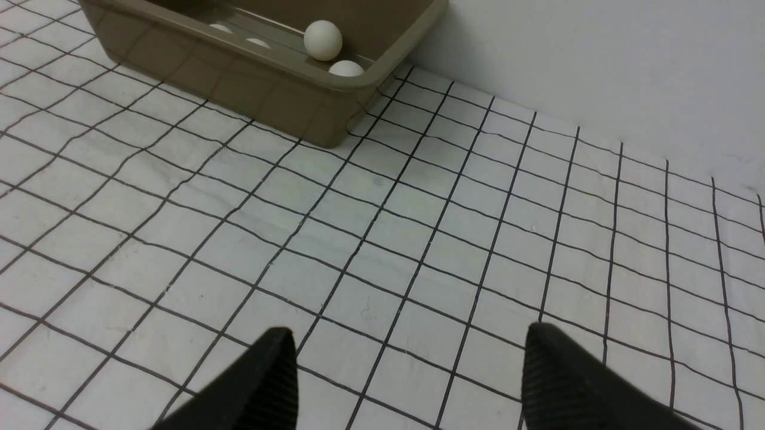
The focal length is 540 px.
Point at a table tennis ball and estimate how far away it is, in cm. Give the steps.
Pixel: (323, 39)
Edges: (303, 40), (342, 40)
Size in the image = 342 - 303 = 39 px
Physical size ~ 4.0 cm
Distance = focal length * physical size / size in the image = 540 * 4.0 / 39 = 55.4 cm
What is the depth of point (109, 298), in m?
0.341
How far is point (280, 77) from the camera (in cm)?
42.7
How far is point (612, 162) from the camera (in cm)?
55.2
